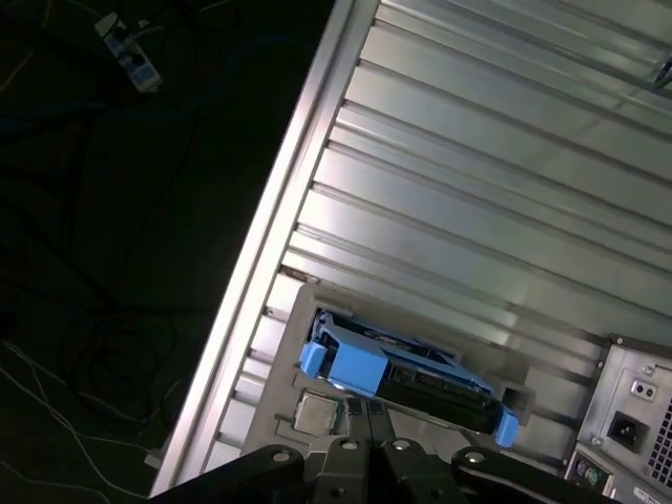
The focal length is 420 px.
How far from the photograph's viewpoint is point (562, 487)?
93 mm

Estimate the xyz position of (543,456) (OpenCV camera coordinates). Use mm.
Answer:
(190, 182, 377)

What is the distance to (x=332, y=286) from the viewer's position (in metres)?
0.376

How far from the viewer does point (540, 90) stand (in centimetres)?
38.0

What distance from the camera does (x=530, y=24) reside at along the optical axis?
0.380 metres

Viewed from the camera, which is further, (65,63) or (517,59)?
(65,63)

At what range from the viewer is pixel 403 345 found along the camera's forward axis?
12.45 inches

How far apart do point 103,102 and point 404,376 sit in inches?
49.92

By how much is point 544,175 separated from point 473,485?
34.6cm

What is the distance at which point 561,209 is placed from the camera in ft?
1.245

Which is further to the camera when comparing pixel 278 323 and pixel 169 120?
pixel 169 120

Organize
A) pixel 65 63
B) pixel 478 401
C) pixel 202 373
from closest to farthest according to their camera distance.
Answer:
1. pixel 478 401
2. pixel 202 373
3. pixel 65 63

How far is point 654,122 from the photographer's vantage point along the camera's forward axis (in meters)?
0.384

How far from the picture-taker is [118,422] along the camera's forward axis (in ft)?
3.879

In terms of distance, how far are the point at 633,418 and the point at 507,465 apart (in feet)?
1.044

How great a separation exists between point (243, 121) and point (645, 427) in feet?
3.732

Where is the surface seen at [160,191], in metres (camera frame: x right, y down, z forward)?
(-0.501, -0.188, 1.177)
